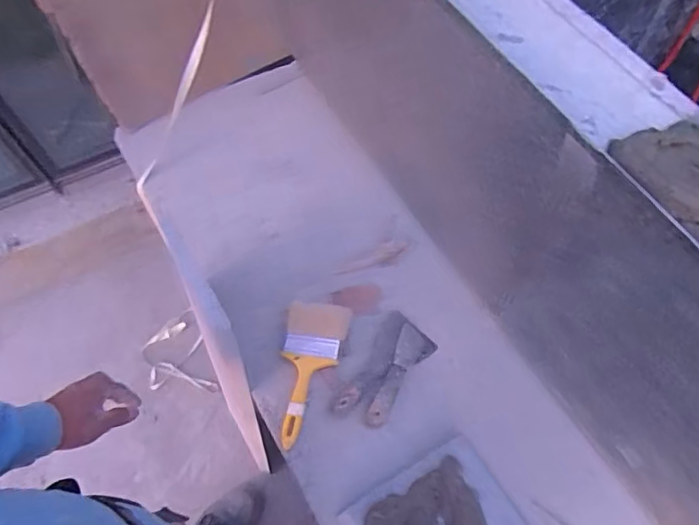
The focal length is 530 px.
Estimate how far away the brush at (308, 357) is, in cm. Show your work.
Edge pixels: (310, 303), (287, 452)
Real span across the view ~ 23.7 cm
Span in the image = sqrt((310 - 287)**2 + (452 - 303)**2) = 151 px
Depth = focal length * real span / span in the image = 530 * 23.7 / 151 = 83.2 cm
